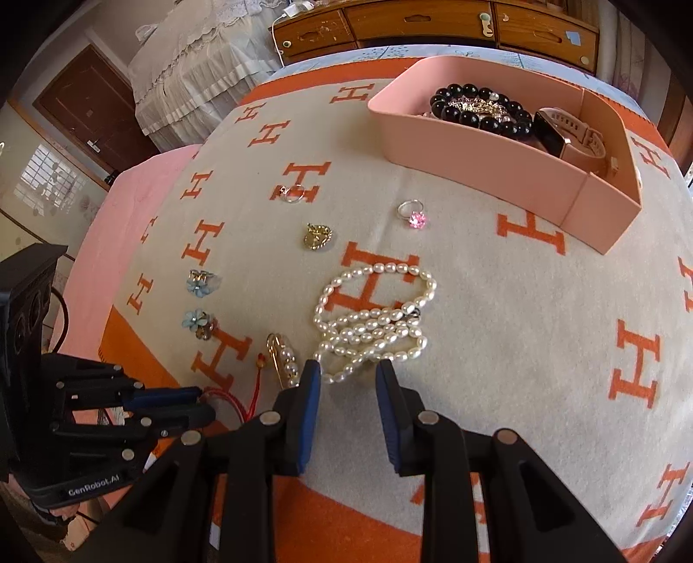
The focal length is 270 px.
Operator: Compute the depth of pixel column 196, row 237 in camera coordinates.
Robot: 22.5 centimeters
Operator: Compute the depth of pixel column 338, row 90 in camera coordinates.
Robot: 24.8 centimeters
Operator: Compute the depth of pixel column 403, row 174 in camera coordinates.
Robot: 16.7 centimeters
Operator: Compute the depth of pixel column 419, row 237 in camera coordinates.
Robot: 14.7 centimeters
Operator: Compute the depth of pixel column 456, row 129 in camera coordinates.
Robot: 11.2 centimeters
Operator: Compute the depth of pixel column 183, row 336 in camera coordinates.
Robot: 18.6 centimeters
